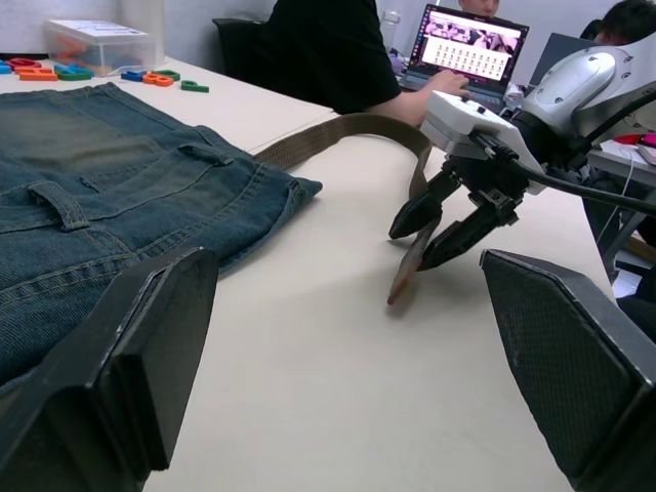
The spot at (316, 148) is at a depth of 48 centimetres.
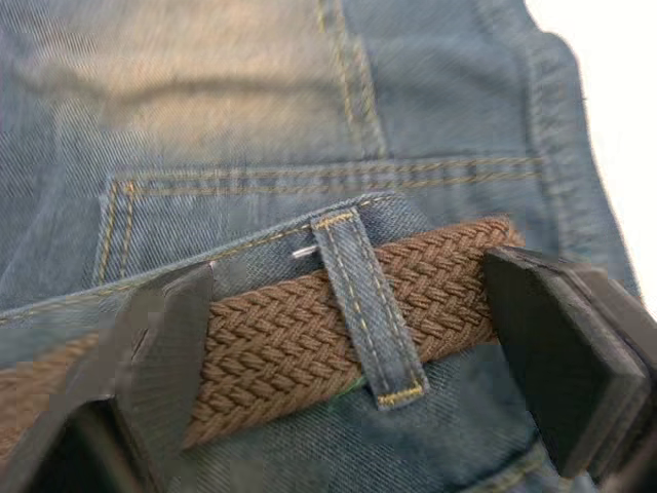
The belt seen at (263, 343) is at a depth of 9 centimetres.
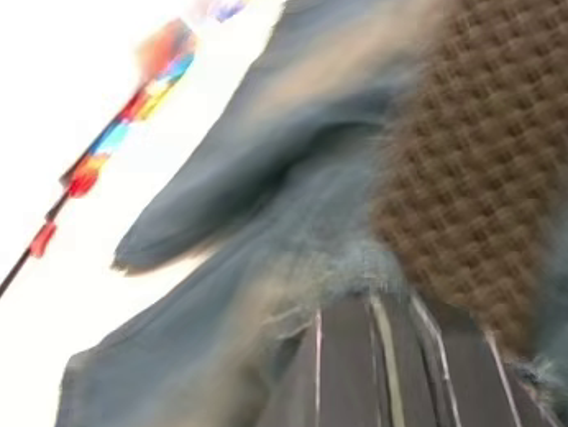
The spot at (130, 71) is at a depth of 75 centimetres.
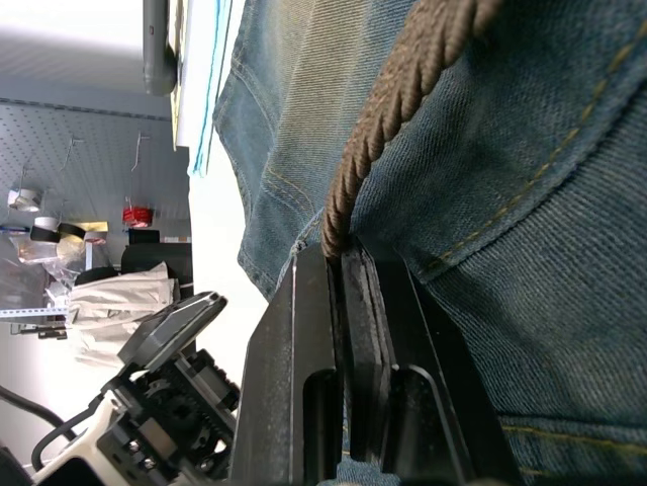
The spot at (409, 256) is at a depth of 11 centimetres.
